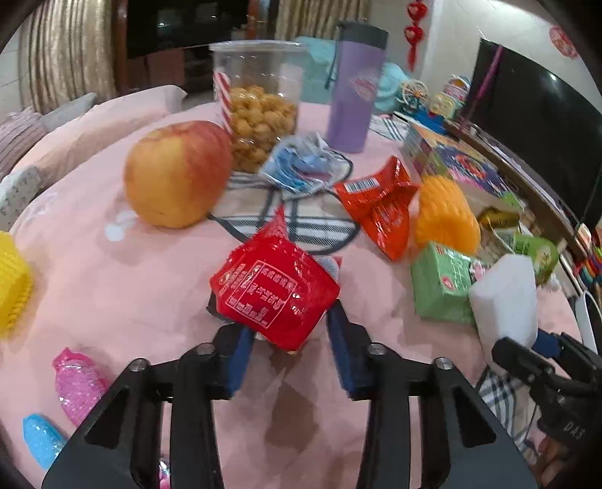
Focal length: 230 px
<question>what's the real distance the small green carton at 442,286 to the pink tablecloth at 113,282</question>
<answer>219 mm</answer>
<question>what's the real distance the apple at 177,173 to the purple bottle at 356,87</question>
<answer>240 mm</answer>
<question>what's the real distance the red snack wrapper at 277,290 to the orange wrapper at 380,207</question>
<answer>120 mm</answer>
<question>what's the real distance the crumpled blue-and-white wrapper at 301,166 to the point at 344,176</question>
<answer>71 mm</answer>
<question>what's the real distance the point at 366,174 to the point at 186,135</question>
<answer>206 mm</answer>
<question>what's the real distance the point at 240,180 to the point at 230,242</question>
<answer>88 mm</answer>
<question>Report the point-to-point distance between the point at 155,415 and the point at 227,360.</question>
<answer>35 mm</answer>
